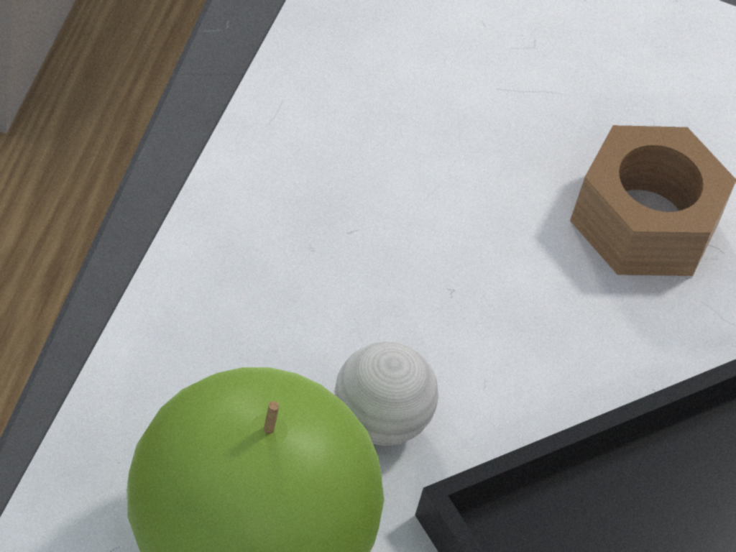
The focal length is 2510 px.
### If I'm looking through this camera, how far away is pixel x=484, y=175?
72.6 centimetres

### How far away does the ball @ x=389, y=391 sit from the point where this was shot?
64.4 centimetres

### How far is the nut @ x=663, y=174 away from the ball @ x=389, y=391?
12.8 centimetres

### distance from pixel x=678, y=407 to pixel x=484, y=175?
9.6 centimetres

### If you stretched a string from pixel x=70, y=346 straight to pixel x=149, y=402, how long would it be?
2.8 centimetres

